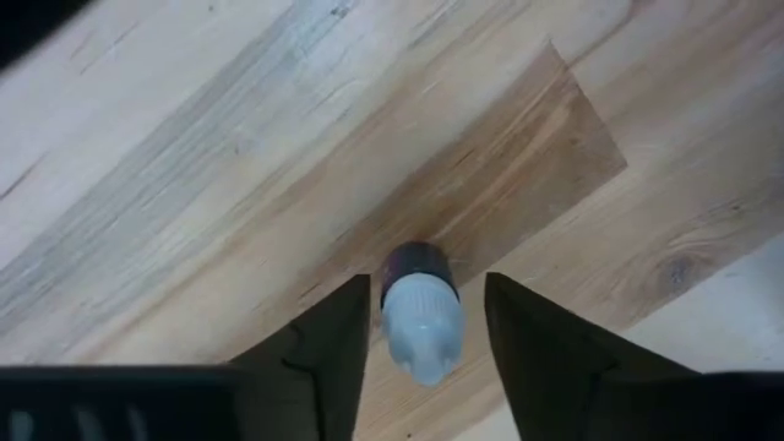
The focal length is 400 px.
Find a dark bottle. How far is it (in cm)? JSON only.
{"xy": [420, 305], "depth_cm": 8.6}
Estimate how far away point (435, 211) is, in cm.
11.4
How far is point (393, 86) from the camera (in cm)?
10.5
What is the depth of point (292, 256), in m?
0.118
